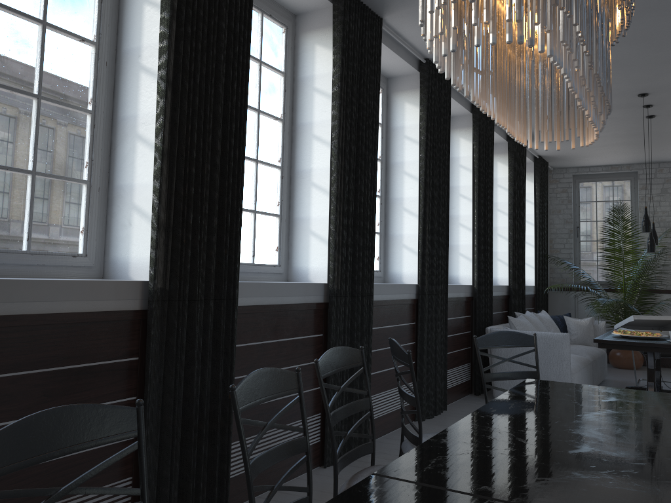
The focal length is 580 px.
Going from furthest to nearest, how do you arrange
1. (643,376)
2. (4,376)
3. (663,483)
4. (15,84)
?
1. (643,376)
2. (15,84)
3. (4,376)
4. (663,483)

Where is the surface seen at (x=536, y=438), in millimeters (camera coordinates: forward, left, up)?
(2052, -710, -743)

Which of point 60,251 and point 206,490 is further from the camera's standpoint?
point 206,490

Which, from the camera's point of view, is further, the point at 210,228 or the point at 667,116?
the point at 667,116

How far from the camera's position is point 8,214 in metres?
2.49

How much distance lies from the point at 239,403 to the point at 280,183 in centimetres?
259

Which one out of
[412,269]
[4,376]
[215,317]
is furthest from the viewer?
[412,269]

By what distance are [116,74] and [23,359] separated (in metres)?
1.49

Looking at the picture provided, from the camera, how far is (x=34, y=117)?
259cm

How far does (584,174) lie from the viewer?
1025 centimetres

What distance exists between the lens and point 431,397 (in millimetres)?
5293

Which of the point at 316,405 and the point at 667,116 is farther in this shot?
the point at 667,116

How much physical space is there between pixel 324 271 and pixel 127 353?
5.54 feet

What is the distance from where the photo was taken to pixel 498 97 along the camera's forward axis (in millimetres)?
1619

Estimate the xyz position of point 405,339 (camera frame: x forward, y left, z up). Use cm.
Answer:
(504, -61, -97)

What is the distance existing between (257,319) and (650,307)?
7658 mm

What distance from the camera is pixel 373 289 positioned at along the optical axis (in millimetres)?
4563

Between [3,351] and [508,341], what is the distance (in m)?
2.67

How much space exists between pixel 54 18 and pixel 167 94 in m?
0.63

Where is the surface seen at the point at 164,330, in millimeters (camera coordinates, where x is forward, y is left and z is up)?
(2663, 786, -469)

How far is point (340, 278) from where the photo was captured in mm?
4016

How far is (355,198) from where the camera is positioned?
4.24m

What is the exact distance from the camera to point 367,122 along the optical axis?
4.35 meters
